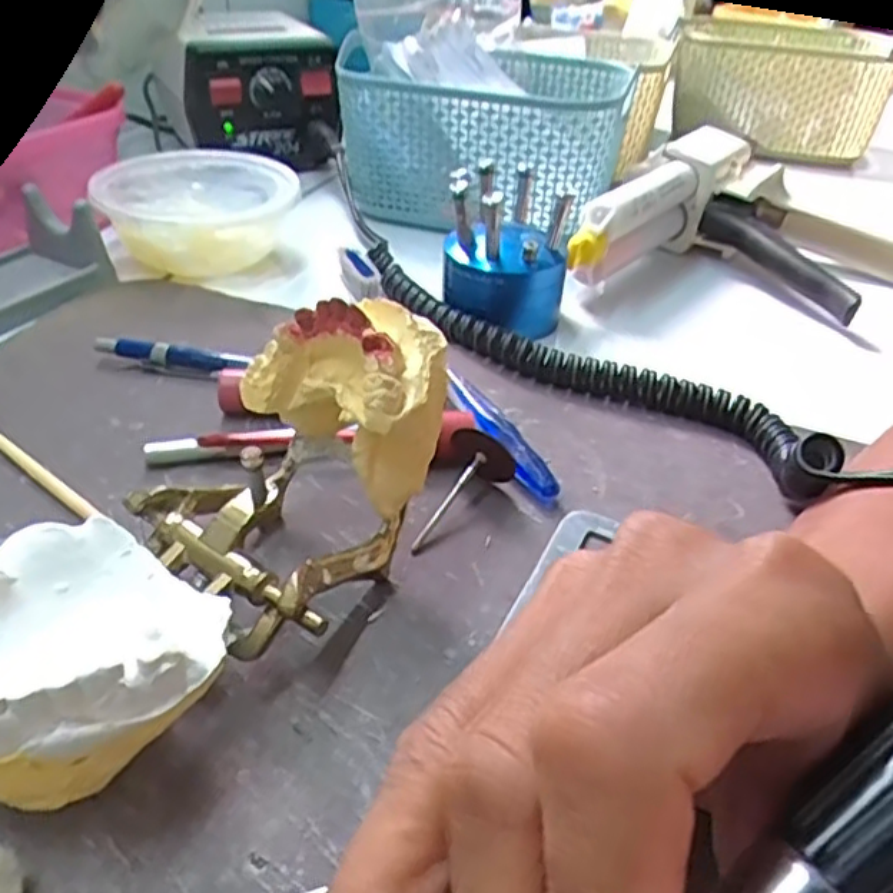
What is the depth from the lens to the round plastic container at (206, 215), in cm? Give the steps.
Edge pixels: (89, 203), (300, 182)
Physical size across the line of sight ≈ 11.5 cm
Size in the image = √((300 − 89)² + (203 − 182)²) = 212 px
Focal length ≈ 830 px
Depth = focal length × physical size / size in the image = 830 × 11.5 / 212 = 45.0 cm
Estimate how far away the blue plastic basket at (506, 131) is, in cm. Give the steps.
Edge pixels: (339, 114), (620, 147)
Physical size across the line of sight ≈ 17.3 cm
Size in the image = √((620 − 339)² + (147 − 114)²) = 283 px
Depth = focal length × physical size / size in the image = 830 × 17.3 / 283 = 50.7 cm
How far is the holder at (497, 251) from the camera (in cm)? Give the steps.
Edge pixels: (525, 164), (525, 338)
Physical size across the line of sight ≈ 8.3 cm
Size in the image = 338 − 164 = 174 px
Depth = focal length × physical size / size in the image = 830 × 8.3 / 174 = 39.6 cm
